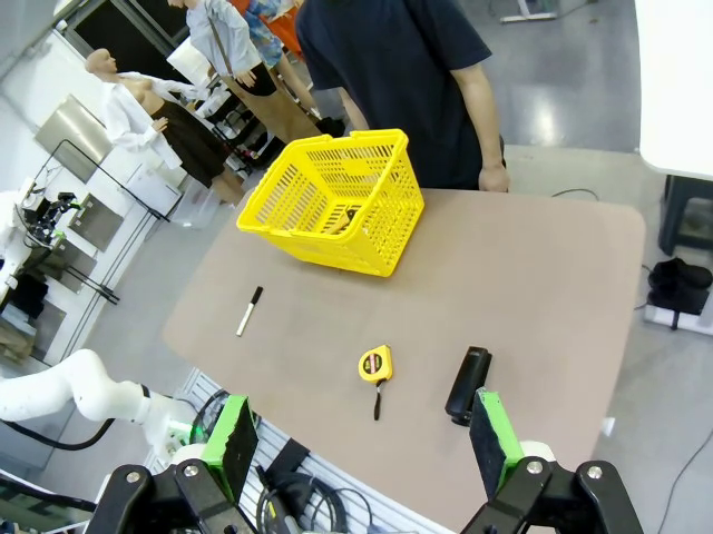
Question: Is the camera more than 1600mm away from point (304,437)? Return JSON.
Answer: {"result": false}

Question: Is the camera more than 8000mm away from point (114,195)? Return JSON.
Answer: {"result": false}

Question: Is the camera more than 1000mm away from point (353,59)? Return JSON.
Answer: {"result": false}

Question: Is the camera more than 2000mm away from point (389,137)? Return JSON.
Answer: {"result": false}

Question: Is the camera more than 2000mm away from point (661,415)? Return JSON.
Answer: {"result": false}

